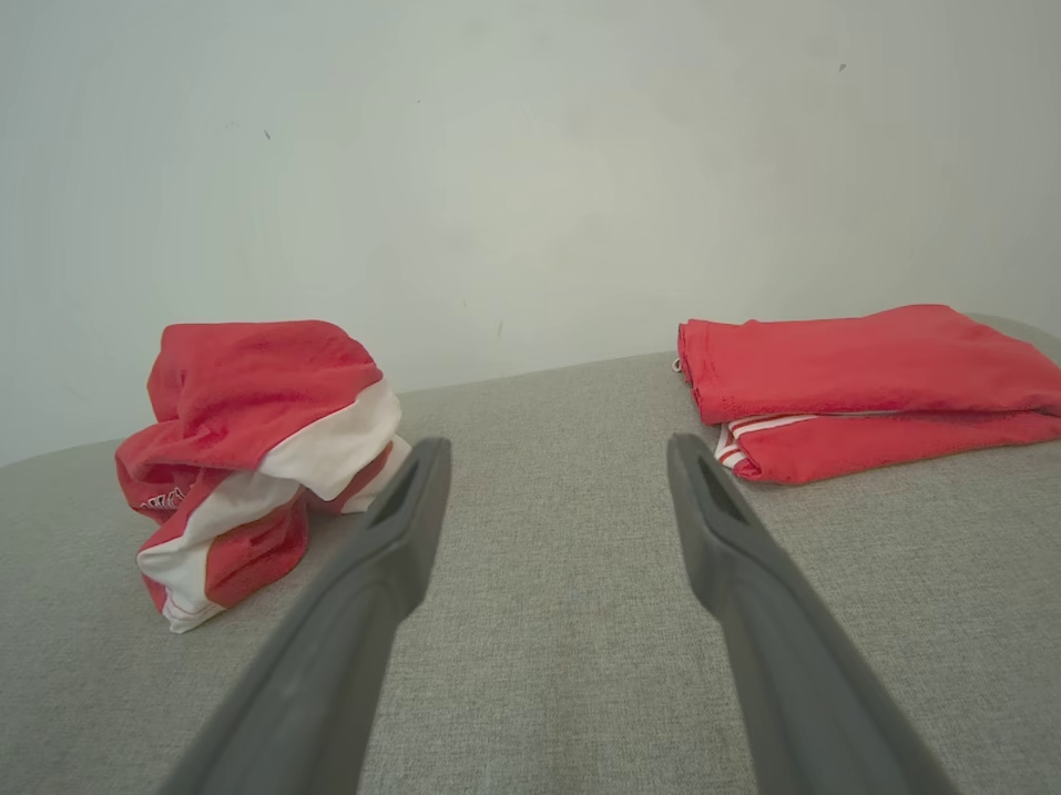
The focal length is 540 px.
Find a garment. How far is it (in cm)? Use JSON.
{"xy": [269, 444], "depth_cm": 23.7}
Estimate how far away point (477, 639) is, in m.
0.229
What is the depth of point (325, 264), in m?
0.605
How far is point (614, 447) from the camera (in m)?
0.334
